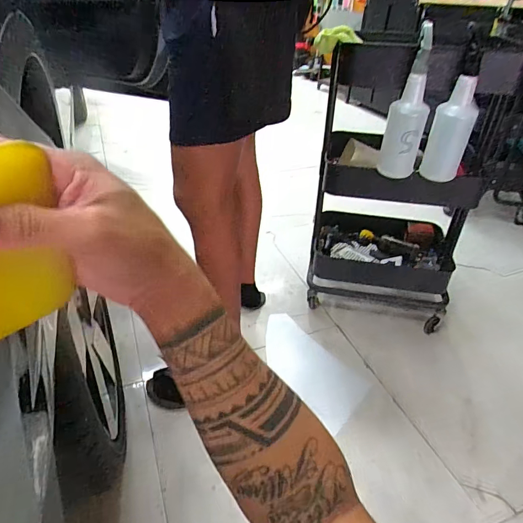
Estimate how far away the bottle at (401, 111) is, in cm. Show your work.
Endpoints: (432, 21), (389, 178)
Real size ≈ 38.1 cm
Size in the image = √((432 - 389)² + (178 - 21)²) = 163 px
Focal length ≈ 380 px
Distance = focal length · real size / size in the image = 380 · 38.1 / 163 = 88.8 cm
